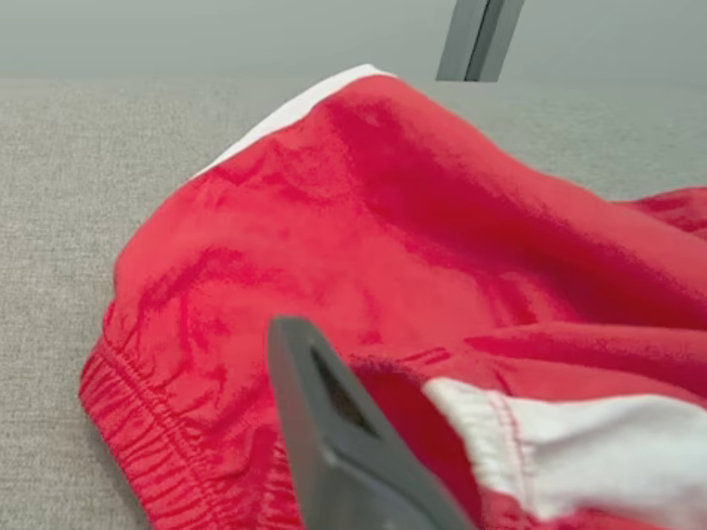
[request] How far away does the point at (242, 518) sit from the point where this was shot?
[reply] The point at (242, 518) sits about 0.165 metres away.
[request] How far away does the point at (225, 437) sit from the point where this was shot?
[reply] The point at (225, 437) sits about 0.178 metres away.
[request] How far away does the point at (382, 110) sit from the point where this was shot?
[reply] The point at (382, 110) sits about 0.261 metres away.
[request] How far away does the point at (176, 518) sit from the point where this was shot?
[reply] The point at (176, 518) sits about 0.161 metres away.
